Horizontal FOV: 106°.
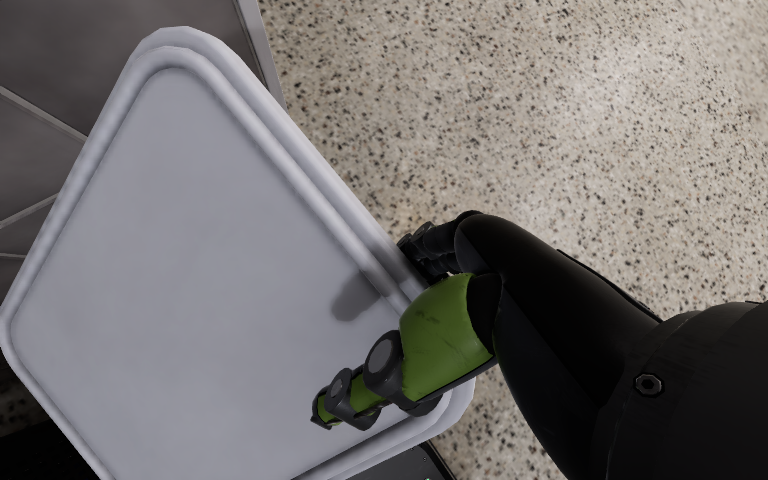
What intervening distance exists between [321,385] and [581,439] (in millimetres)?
184

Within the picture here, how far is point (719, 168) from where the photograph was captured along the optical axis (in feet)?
4.20

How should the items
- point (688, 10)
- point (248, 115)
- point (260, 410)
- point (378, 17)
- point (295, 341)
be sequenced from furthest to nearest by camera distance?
point (688, 10) > point (378, 17) > point (260, 410) > point (295, 341) > point (248, 115)

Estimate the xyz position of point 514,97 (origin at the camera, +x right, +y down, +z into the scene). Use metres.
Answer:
(0.521, -0.569, 1.165)

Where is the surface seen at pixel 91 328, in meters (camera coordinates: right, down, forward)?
(-0.264, 0.080, 0.264)

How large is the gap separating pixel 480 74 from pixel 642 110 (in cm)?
74.7

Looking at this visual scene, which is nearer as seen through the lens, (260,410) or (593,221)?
(260,410)

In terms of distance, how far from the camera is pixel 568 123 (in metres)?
1.19

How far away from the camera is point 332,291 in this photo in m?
0.19

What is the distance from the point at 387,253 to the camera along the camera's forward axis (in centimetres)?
17.2

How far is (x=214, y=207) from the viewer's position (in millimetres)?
198

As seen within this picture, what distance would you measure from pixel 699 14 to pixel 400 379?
2297 millimetres

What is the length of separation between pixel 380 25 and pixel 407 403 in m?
1.34

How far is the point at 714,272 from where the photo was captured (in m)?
1.19

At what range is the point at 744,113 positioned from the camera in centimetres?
135.3

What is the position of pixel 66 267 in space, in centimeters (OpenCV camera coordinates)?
(-27.8, 2.4, 25.5)

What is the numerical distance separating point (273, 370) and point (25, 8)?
0.31 meters

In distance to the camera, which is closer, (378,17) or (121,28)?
(121,28)

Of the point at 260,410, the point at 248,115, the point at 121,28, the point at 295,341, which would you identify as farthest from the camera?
the point at 121,28

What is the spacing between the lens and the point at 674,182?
4.033 ft

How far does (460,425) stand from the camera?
0.94 metres

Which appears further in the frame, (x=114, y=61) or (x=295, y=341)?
(x=114, y=61)

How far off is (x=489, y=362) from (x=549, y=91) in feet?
4.72
